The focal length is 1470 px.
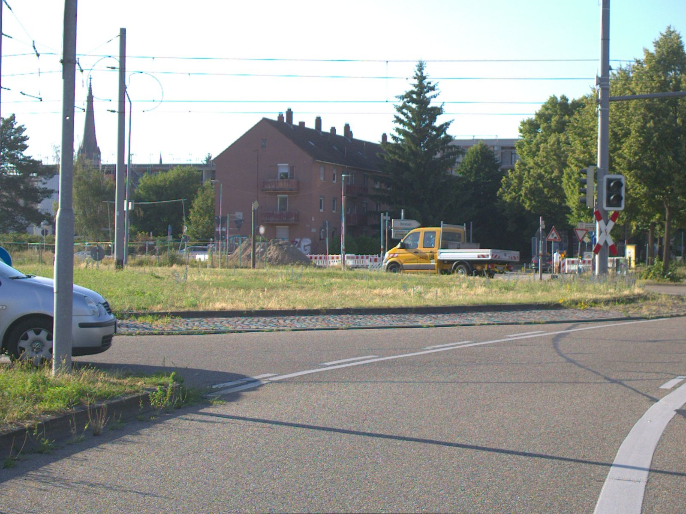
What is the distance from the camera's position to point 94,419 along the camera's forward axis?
10791 millimetres

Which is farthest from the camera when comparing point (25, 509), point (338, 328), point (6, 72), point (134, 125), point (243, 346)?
point (134, 125)

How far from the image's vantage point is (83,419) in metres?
10.5

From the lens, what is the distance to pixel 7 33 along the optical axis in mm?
43964

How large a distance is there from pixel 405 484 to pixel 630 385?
7053mm

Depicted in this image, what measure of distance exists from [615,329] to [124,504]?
17388 mm

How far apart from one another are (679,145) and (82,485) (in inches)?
2546

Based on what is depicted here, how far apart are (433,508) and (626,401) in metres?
6.25

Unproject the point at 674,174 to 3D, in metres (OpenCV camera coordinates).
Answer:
(15.75, -3.92, 69.76)

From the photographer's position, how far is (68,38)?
12687 mm

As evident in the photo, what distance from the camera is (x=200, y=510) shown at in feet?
26.2

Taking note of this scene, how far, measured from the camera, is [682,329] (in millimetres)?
24855

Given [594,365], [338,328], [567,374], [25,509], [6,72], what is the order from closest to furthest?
[25,509], [567,374], [594,365], [338,328], [6,72]

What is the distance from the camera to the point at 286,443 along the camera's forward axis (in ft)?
34.6

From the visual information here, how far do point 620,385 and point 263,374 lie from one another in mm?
3785

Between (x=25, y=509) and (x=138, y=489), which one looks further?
(x=138, y=489)

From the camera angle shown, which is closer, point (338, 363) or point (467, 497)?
point (467, 497)

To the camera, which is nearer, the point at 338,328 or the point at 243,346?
the point at 243,346

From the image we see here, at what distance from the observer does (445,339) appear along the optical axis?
20.8 metres

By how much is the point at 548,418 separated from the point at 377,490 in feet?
13.8

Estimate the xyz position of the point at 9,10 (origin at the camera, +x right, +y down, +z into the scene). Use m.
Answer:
(-9.98, -7.34, 43.97)

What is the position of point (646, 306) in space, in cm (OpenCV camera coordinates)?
(633, 102, 3062)

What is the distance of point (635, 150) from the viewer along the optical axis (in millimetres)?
69981
